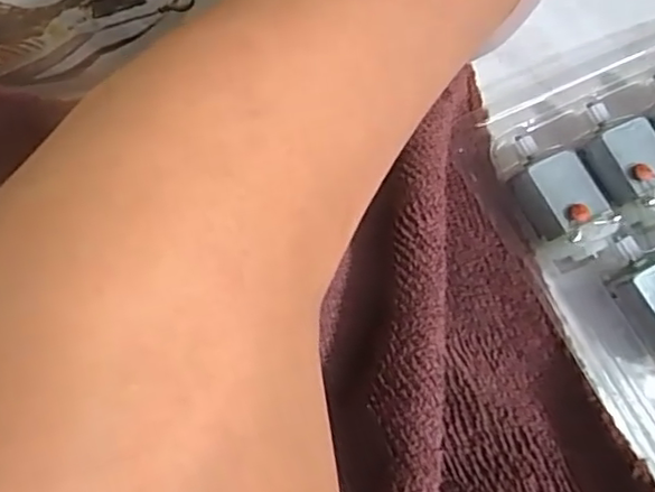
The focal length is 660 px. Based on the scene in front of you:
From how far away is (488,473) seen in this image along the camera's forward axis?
15.6cm

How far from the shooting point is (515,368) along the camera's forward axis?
0.562 ft

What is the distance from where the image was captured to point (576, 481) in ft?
0.514

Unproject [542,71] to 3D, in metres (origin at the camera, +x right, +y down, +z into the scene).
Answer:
(0.062, -0.053, 0.197)

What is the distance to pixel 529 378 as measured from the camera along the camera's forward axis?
0.170 m

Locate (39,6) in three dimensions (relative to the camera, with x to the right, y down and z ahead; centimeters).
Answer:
(-11.3, -9.4, 24.0)

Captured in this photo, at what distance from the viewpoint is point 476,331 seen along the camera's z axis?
17.5 cm

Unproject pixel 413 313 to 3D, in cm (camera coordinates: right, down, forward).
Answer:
(1.8, 1.4, 15.0)

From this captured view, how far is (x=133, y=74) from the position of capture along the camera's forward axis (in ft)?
0.310

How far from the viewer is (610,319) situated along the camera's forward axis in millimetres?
173

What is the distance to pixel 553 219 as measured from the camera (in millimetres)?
171

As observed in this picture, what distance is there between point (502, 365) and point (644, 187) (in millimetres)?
57

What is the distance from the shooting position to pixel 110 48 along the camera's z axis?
276 millimetres
